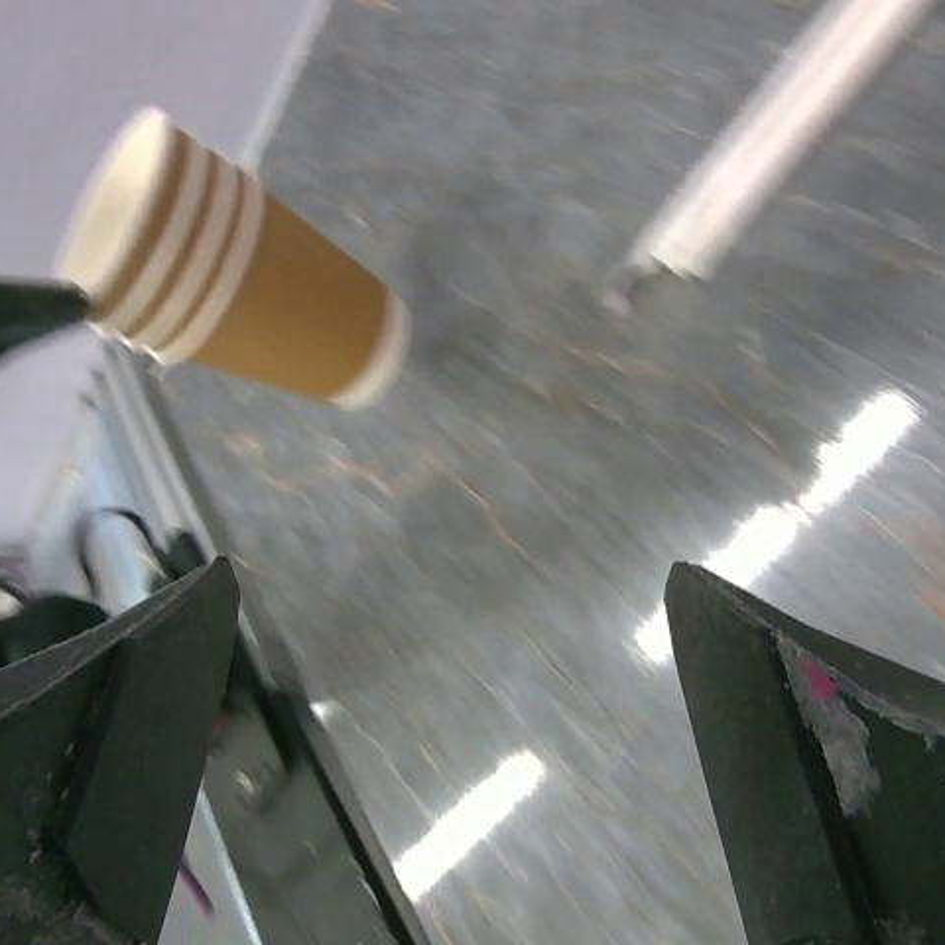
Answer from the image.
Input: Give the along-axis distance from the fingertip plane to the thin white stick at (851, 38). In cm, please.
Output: About 20.6 cm.
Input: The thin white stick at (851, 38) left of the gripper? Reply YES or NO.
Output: NO.
